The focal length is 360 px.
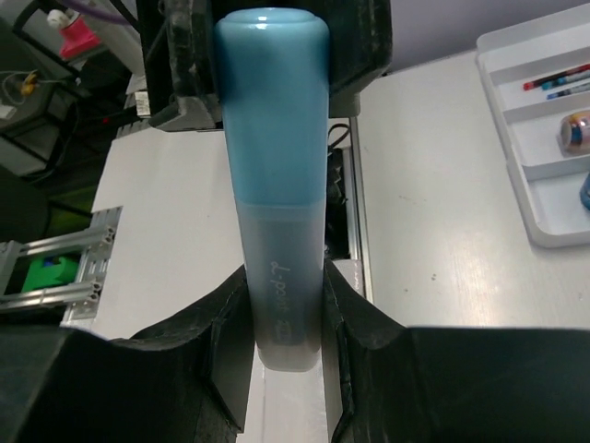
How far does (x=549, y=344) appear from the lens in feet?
0.11

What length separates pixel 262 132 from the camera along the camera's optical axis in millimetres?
84

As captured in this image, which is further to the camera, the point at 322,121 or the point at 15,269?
the point at 15,269

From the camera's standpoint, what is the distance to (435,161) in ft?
1.81

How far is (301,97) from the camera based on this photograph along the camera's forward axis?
79mm

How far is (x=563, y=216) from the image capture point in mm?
450

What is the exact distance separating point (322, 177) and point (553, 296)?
44.6cm

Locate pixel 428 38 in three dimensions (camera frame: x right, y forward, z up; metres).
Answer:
(0.224, 0.643, 0.323)

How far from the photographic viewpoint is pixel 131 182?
796 mm

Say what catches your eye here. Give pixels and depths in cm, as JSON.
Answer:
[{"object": "tray", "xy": [544, 198], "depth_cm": 46.8}, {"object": "highlighter", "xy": [272, 138], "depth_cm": 8.5}]

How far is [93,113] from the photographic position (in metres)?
2.59

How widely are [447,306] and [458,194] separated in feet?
0.53

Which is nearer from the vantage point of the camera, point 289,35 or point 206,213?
point 289,35

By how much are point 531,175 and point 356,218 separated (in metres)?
0.24

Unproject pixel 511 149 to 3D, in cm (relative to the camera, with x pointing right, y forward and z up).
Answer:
(28.1, 48.4, 9.4)

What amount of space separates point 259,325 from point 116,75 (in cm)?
160.2

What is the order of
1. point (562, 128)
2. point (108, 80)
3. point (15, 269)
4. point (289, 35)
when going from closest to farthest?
point (289, 35) < point (562, 128) < point (15, 269) < point (108, 80)

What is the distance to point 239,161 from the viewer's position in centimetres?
8.9
